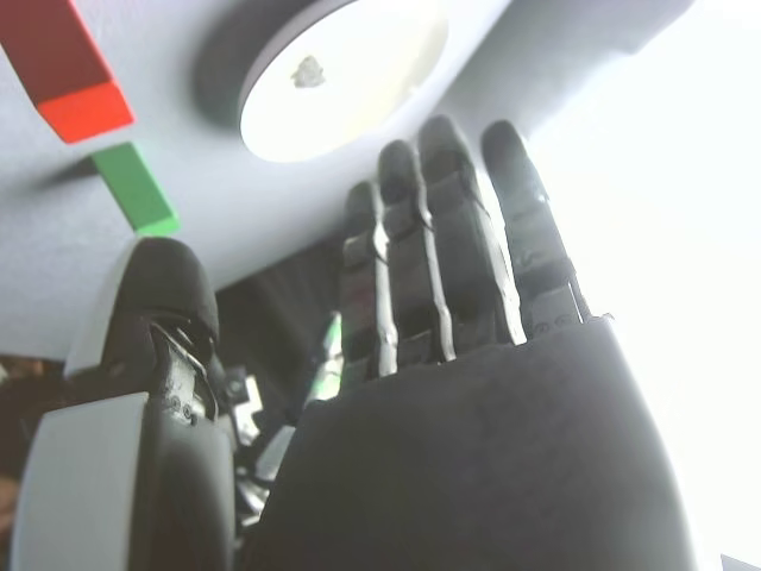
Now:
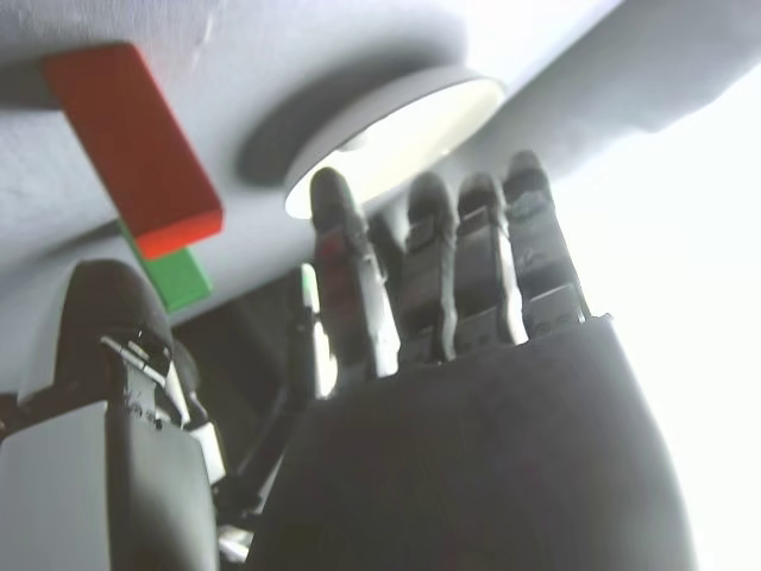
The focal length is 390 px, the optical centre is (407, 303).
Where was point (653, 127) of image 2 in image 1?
[631, 47]
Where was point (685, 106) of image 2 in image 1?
[660, 19]
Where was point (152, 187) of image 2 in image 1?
[52, 66]
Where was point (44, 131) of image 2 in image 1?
out of view
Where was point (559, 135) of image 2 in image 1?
[541, 71]
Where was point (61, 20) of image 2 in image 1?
out of view
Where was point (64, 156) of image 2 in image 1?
[17, 77]
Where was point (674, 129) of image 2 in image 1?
[653, 46]
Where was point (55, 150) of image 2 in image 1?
[6, 70]
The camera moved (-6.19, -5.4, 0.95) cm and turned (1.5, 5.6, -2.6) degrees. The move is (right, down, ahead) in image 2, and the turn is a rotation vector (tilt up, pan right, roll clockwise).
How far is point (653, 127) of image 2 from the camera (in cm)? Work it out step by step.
In image 1: (631, 47)
Lens distortion: small
Corrected for the turn = (631, 47) rotated by (-1.5, -5.6, 2.6) degrees = (590, 82)
Parallax in x = 590 - 653 = -63 px
Pixels from centre = 590 - 407 = 183 px
Depth = (focal length * move right - pixels from centre * move ahead) / parallax = (390 * (-6.19) - 183 * 0.95) / (-63) = (-2414.1 - 173.85) / (-63) = -2587.95 / (-63) = 41.1 cm
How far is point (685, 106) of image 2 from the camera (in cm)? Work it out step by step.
In image 1: (660, 19)
Lens distortion: small
Corrected for the turn = (660, 19) rotated by (-1.5, -5.6, 2.6) degrees = (616, 60)
Parallax in x = 616 - 685 = -69 px
Pixels from centre = 616 - 407 = 209 px
Depth = (focal length * move right - pixels from centre * move ahead) / parallax = (390 * (-6.19) - 209 * 0.95) / (-69) = (-2414.1 - 198.55) / (-69) = -2612.65 / (-69) = 37.9 cm
